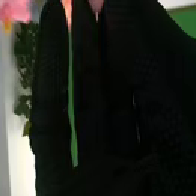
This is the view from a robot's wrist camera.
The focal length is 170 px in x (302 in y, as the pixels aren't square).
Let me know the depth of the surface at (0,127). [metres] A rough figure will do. It's about 3.05 metres away.
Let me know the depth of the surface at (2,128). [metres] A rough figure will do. It's about 3.04 metres away.
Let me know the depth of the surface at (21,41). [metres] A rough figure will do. It's about 3.01 metres away.
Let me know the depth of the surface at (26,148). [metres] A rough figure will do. It's about 3.40 metres away.
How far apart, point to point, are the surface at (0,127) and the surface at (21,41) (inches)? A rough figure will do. Just about 35 inches.
